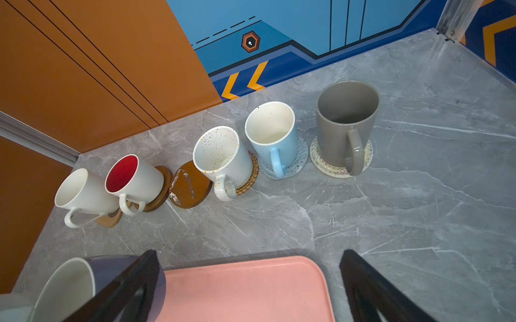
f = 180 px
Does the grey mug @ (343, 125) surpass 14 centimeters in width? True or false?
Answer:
false
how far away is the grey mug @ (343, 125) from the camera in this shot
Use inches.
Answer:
9
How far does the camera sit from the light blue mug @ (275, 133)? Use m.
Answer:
0.35
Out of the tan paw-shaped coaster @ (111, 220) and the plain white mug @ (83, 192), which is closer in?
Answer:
plain white mug
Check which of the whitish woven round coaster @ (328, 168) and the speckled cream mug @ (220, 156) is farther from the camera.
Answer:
speckled cream mug
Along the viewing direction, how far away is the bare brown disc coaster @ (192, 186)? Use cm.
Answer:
41
